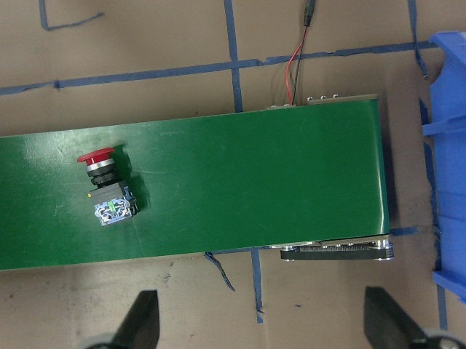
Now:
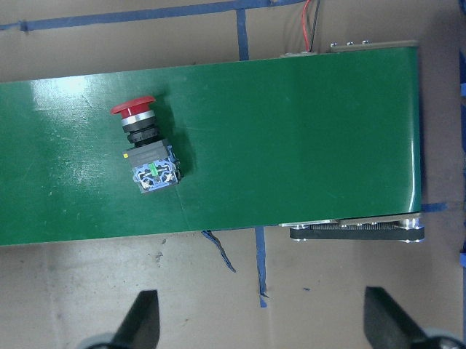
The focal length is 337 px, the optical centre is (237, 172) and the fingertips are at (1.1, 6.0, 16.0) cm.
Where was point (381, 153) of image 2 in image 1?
[352, 185]
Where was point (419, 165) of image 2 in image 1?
[385, 194]
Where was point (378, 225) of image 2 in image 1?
[355, 246]
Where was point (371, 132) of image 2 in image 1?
[343, 168]
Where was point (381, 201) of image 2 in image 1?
[354, 225]
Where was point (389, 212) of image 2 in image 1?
[361, 234]
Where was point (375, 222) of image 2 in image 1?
[351, 243]
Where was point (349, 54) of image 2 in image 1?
[321, 107]
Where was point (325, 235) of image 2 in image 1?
[310, 256]
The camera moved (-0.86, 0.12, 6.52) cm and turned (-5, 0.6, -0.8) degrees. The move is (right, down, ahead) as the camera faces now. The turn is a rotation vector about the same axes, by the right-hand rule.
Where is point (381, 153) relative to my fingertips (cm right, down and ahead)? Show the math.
Same point in image 1: (352, 185)
Lens distortion: small
Corrected for the turn = (352, 185) rotated by (5, -0.6, 0.8) degrees = (348, 157)
Disparity in x = 348 - 381 = -33 px
Pixels from centre = 348 - 237 = 111 px
Depth = (focal length × move right - pixels from centre × move ahead) / disparity = (337 × (-0.86) - 111 × 6.52) / (-33) = (-289.82 - 723.72) / (-33) = -1013.54 / (-33) = 30.7 cm
Right of the camera = (x - centre x) × depth / focal length = (381 - 237) × 30.7 / 337 = 13.1 cm
Down from the camera = (y - centre y) × depth / focal length = (153 - 172) × 30.7 / 337 = -1.7 cm
From the fingertips = (right, down, depth) - fingertips = (13.1, -1.7, 30.7) - (1.1, 6.0, 16.0) = (12.0, -7.7, 14.7) cm
Between the fingers? no
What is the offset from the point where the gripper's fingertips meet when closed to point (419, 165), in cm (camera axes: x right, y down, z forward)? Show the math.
Same point in image 1: (385, 194)
Lens distortion: small
Corrected for the turn = (385, 194) rotated by (5, -0.6, 0.8) degrees = (380, 167)
Disparity in x = 380 - 419 = -39 px
Pixels from centre = 380 - 237 = 143 px
Depth = (focal length × move right - pixels from centre × move ahead) / disparity = (337 × (-0.86) - 143 × 6.52) / (-39) = (-289.82 - 932.36) / (-39) = -1222.18 / (-39) = 31.3 cm
Right of the camera = (x - centre x) × depth / focal length = (419 - 237) × 31.3 / 337 = 16.9 cm
Down from the camera = (y - centre y) × depth / focal length = (165 - 172) × 31.3 / 337 = -0.7 cm
From the fingertips = (right, down, depth) - fingertips = (16.9, -0.7, 31.3) - (1.1, 6.0, 16.0) = (15.8, -6.7, 15.3) cm
Between the fingers? no
